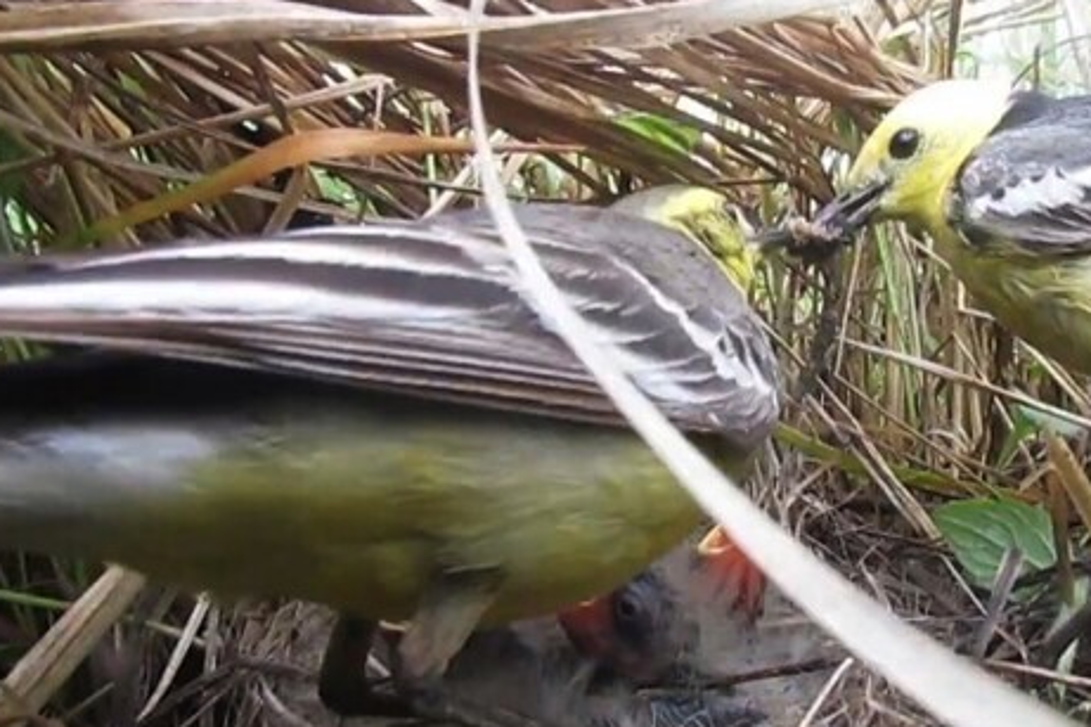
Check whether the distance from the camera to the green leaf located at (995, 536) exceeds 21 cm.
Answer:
Yes.
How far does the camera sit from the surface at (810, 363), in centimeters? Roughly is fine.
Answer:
~53 cm.
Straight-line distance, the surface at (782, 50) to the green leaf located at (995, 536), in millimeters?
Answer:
~84 mm.
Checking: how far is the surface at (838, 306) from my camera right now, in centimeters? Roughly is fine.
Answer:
~53 cm.
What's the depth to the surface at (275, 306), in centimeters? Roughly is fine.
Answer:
~36 cm.
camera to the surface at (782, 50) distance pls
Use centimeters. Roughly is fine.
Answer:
~48 cm.
